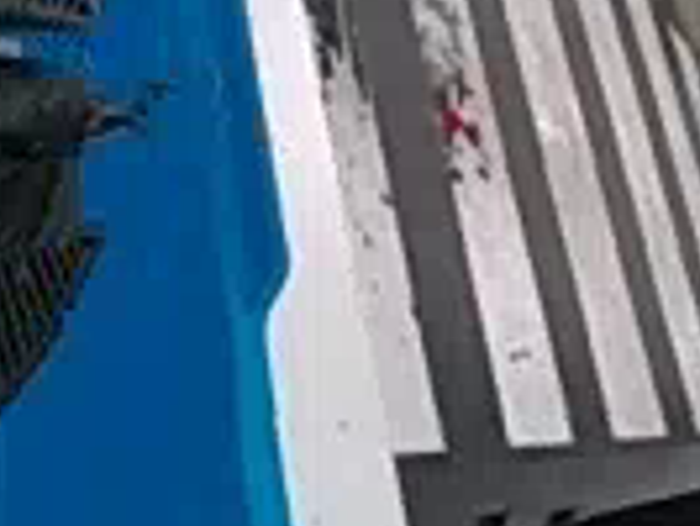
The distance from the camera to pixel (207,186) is 0.283 meters.
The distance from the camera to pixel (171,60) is 0.292 meters.
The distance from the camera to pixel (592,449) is 2.967 meters.
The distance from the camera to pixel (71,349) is 0.283 meters.
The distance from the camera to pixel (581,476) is 2.840 meters.
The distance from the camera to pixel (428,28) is 2.822 meters.
